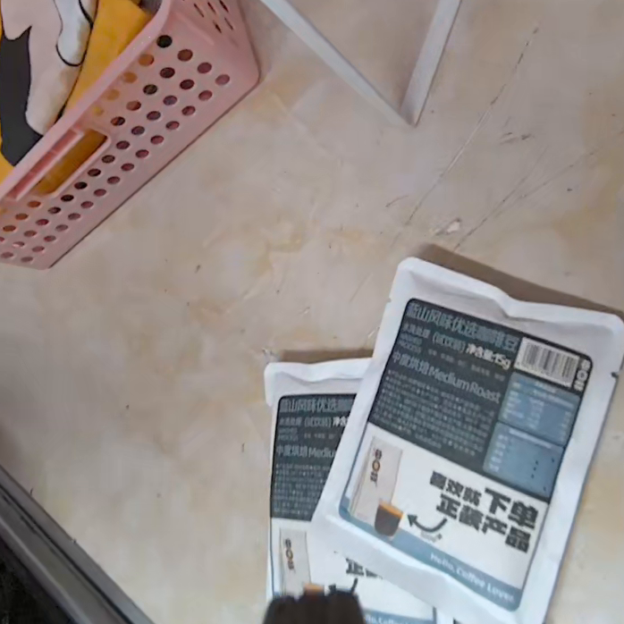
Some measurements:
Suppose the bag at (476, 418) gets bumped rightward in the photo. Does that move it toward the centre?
no
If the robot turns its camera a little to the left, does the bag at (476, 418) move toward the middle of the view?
no
